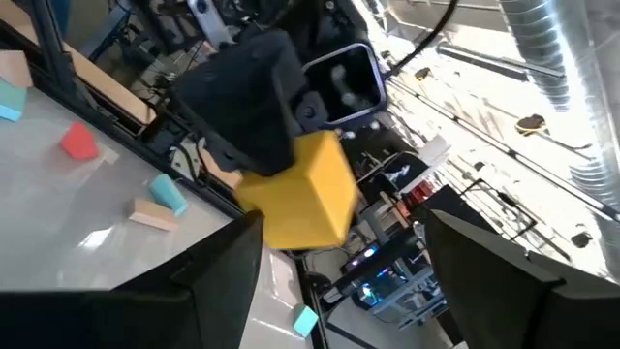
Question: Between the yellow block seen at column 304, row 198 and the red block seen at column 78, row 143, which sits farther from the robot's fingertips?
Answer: The red block.

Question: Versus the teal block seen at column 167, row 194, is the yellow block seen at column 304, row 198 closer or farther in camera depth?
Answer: Closer.

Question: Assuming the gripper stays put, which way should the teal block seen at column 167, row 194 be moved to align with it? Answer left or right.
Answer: Right.

